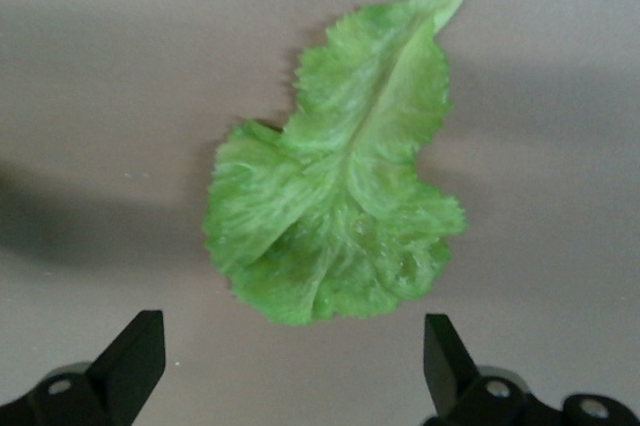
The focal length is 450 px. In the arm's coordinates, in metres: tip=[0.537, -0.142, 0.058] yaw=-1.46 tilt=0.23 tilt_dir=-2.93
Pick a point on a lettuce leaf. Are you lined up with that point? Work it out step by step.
Lettuce leaf: at (322, 225)
Going straight down, the gripper lands at: (300, 253)
Gap right in the image: about 0.012 m
Gap up in the image: about 0.015 m
Image right, in the arm's axes = (cos(yaw), sin(yaw)) = (cos(-1.46), sin(-1.46)) = (0.111, -0.994)
Image up, in the arm's axes = (-sin(yaw), cos(yaw)) = (0.994, 0.111)
Move = gap right * image right + gap up * image up = 0.012 * (0.111, -0.994) + 0.015 * (0.994, 0.111) = (0.016, -0.010) m
Goal = tip + move = (0.537, -0.142) + (0.016, -0.010) = (0.553, -0.152) m
Length of the move = sqrt(0.016^2 + (-0.010)^2) = 0.019 m
Lined up (within 0.02 m)? 0.019 < 0.02, so yes
